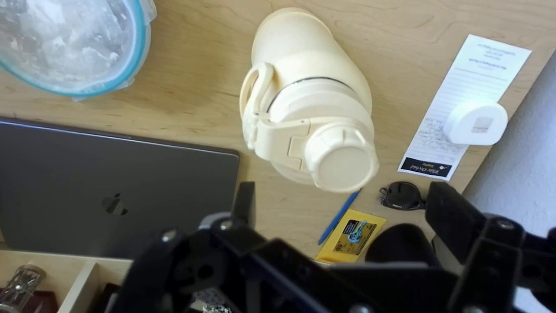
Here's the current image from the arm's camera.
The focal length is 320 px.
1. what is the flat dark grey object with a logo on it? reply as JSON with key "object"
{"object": "laptop"}
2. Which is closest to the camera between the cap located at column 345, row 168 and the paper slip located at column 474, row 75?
The cap.
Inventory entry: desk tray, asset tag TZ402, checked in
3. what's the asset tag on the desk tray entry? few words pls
TZ402
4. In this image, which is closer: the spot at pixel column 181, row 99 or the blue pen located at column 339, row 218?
The spot at pixel column 181, row 99.
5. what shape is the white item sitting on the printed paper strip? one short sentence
It is a rounded square.
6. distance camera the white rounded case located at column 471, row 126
Roughly 45.0 cm.
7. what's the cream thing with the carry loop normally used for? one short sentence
It is used for carrying and drinking liquids.
